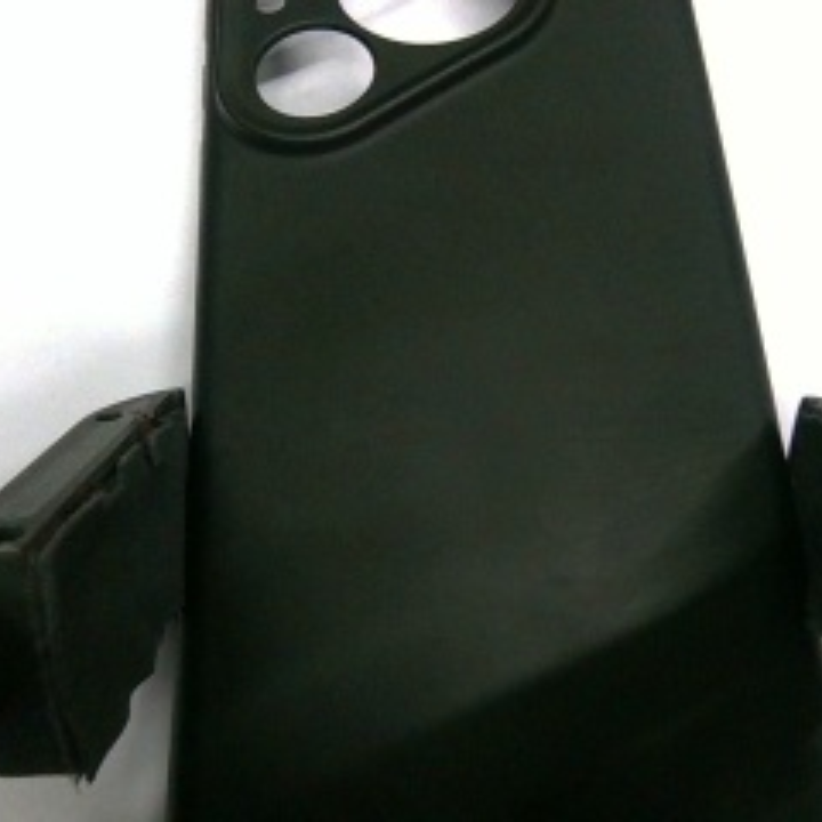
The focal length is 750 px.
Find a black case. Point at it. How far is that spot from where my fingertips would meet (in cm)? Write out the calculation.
Where the fingertips would meet: at (481, 461), depth ≈ 11.4 cm
Black case: at (501, 642), depth ≈ 8.4 cm
Ahead = object depth - fingertip depth = 8.4 - 11.4 = -3.0 cm
Right of the fingertips ≈ 0.0 cm
Down from the fingertips ≈ 1.9 cm
Total distance = sqrt(ahead^2 + right^2 + down^2) = sqrt((-3.0)^2 + 0.0^2 + 1.9^2) = 3.6 cm
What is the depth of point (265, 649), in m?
0.09
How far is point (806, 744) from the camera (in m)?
0.08
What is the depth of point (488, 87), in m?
0.11
